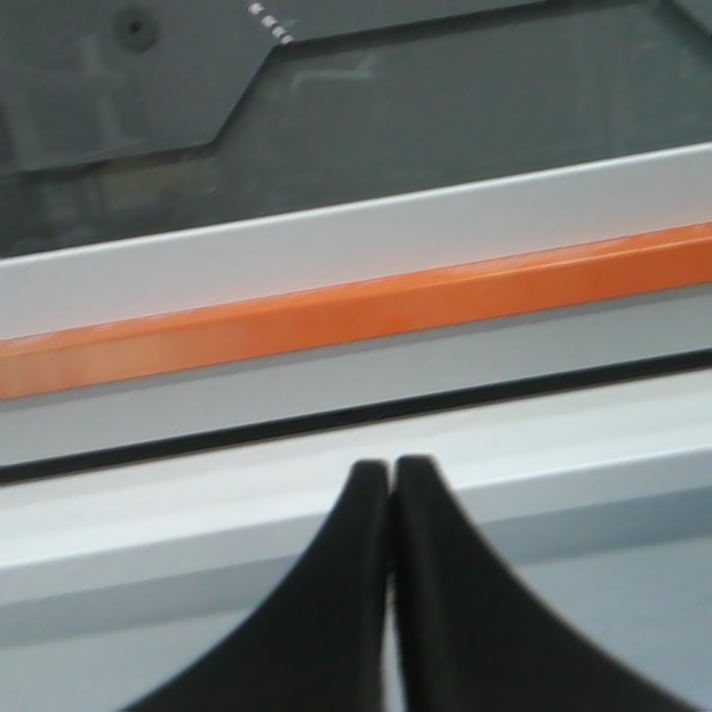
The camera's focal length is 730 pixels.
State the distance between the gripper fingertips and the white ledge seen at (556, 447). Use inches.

8.3

